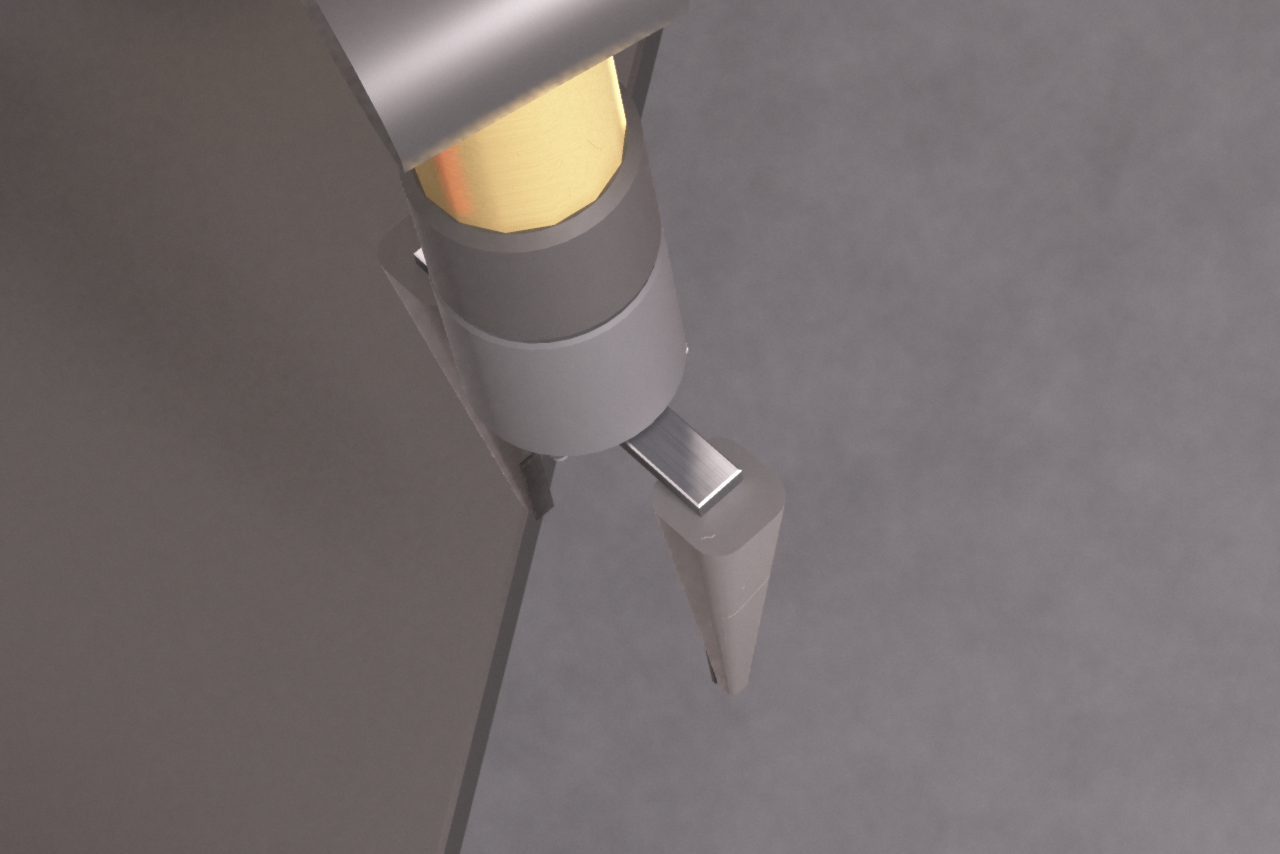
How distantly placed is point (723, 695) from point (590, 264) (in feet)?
3.230

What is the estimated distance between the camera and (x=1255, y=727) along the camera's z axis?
1.801 meters

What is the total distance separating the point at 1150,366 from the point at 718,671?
87.2cm

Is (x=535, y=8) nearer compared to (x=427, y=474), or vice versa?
(x=535, y=8)

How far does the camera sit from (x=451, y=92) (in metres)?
0.780

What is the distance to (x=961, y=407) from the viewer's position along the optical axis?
186.4 cm

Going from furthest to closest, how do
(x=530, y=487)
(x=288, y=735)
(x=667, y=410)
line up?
1. (x=288, y=735)
2. (x=530, y=487)
3. (x=667, y=410)

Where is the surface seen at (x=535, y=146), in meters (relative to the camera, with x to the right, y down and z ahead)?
(-0.023, -0.062, 0.822)

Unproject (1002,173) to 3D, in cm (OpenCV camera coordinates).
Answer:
(18.4, -12.9, 190.0)

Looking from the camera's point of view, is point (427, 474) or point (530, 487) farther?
point (427, 474)

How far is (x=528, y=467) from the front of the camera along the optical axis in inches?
41.39

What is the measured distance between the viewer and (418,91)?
2.547 feet

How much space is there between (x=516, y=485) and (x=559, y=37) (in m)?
0.295

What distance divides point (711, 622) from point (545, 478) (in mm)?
101

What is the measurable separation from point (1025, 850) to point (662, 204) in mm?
381

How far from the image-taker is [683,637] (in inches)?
72.54

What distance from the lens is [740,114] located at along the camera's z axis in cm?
192.4

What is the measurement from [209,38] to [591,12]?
500 mm

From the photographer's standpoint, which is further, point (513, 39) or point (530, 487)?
point (530, 487)

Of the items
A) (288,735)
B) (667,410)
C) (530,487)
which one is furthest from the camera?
(288,735)

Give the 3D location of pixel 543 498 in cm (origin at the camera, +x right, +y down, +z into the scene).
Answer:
(-2.8, 2.0, 107.0)

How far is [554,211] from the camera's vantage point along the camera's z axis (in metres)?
0.846

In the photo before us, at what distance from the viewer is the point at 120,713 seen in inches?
46.98
